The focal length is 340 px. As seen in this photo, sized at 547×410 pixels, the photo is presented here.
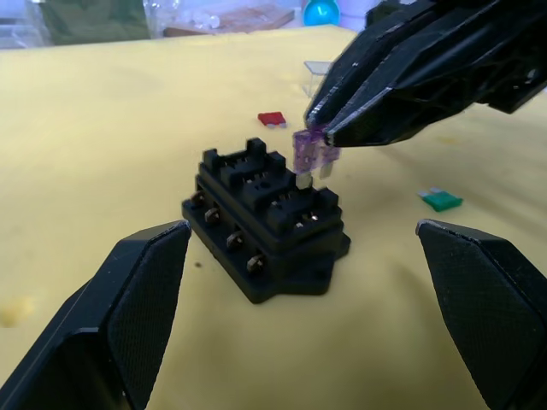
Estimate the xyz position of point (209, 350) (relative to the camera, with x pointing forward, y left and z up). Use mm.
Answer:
(105, 19, -47)

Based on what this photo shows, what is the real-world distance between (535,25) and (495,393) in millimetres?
95

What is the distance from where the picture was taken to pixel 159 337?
0.076 metres

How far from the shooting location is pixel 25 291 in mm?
127

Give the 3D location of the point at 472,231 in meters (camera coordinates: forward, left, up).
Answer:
(0.083, -0.051, -0.008)

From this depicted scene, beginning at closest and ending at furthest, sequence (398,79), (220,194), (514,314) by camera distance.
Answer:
1. (514,314)
2. (398,79)
3. (220,194)

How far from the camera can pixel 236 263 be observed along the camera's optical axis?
0.439 feet

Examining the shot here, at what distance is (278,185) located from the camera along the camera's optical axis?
0.444ft

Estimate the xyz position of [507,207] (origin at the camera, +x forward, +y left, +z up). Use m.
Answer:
(0.187, -0.135, -0.004)

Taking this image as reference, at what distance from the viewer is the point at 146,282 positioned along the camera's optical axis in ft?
0.230

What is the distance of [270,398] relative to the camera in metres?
0.094

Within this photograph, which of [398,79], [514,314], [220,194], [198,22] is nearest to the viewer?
[514,314]

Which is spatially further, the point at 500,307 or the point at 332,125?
the point at 332,125

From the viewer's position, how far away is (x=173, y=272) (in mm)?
88

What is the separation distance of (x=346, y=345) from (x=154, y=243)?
7.5 centimetres

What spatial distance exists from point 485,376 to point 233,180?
0.345 feet

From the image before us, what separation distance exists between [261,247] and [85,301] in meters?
0.073

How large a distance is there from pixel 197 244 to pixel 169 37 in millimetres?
496

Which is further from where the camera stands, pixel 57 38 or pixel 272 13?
pixel 272 13

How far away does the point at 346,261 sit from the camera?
146mm

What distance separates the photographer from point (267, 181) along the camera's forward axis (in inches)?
5.46

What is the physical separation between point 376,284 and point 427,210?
69mm

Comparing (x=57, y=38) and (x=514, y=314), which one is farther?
(x=57, y=38)
